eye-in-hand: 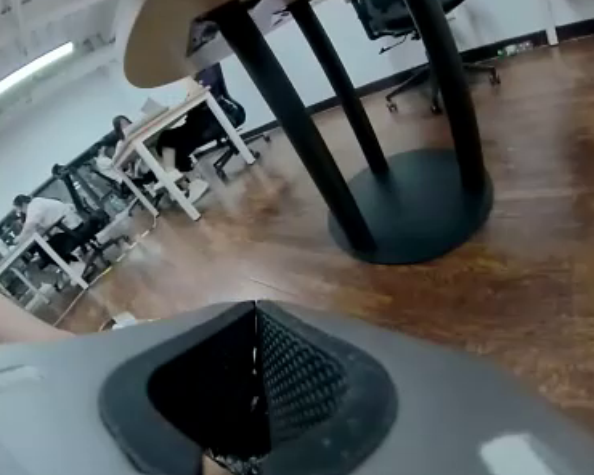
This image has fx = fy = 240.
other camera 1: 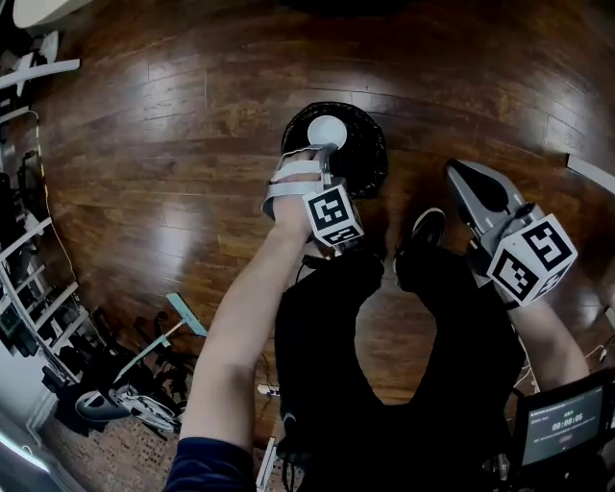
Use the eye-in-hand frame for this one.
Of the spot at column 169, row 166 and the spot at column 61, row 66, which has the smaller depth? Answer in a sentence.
Of the two, the spot at column 169, row 166 and the spot at column 61, row 66, the one nearest the camera is the spot at column 169, row 166.
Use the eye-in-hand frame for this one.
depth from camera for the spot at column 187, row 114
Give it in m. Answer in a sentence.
Along the camera's viewing axis, the spot at column 187, row 114 is 1.45 m out.
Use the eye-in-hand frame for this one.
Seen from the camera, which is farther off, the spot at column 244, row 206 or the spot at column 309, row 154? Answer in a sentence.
Comparing the spot at column 309, row 154 and the spot at column 244, row 206, the more distant object is the spot at column 244, row 206.
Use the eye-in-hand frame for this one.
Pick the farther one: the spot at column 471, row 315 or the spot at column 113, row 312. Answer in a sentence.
As for the spot at column 471, row 315 and the spot at column 113, row 312, the farther away is the spot at column 113, row 312.
